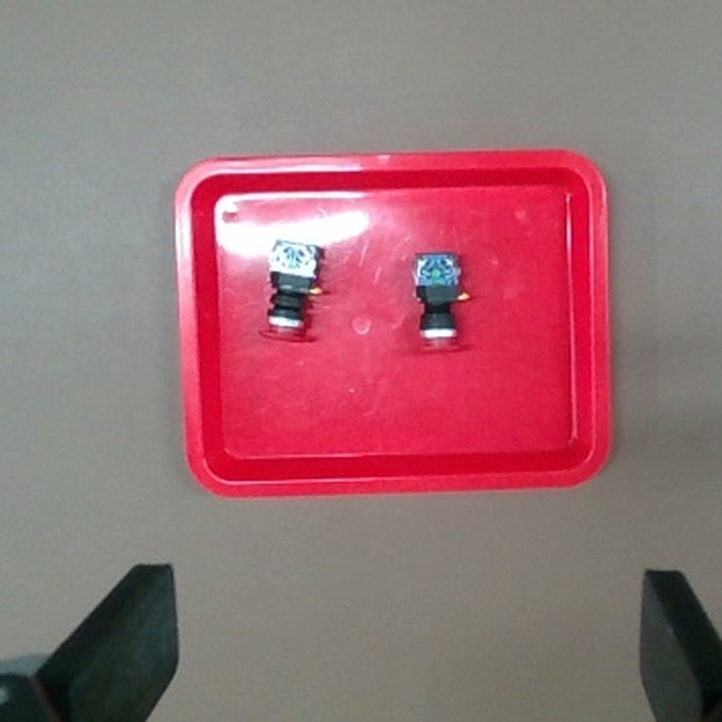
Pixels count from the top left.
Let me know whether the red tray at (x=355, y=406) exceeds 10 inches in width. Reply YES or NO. YES
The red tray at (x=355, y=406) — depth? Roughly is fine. About 65 centimetres
